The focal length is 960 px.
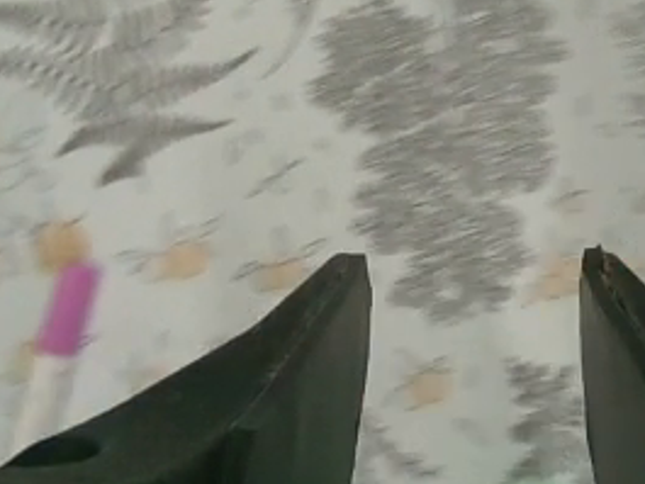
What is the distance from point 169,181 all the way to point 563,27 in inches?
5.89

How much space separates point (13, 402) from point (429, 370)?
0.460 feet

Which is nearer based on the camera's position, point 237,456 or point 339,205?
point 237,456

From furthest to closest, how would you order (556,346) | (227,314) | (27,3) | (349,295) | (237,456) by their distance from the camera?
(27,3) → (227,314) → (556,346) → (349,295) → (237,456)

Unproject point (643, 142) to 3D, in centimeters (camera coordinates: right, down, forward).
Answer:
(11.2, -3.4, 32.0)

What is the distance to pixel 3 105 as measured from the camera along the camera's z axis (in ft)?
1.19

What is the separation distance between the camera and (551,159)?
0.33m

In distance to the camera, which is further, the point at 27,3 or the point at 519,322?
the point at 27,3

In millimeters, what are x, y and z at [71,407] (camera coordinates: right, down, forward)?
(-82, 54, 343)

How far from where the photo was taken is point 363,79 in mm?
340

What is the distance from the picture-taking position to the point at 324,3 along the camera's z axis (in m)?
0.35

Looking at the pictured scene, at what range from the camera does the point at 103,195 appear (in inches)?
13.82

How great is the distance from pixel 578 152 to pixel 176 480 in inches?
10.97

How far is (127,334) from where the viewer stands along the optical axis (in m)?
0.34

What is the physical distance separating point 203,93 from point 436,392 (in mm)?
134

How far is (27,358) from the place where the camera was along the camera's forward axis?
1.141ft

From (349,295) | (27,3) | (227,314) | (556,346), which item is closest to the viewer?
(349,295)

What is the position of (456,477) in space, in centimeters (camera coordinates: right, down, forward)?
(4.4, 7.7, 31.7)

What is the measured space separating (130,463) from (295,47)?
0.28 metres

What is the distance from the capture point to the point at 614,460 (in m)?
0.11

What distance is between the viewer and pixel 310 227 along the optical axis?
0.34m

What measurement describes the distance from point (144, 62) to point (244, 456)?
0.29 meters

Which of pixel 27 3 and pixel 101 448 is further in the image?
pixel 27 3
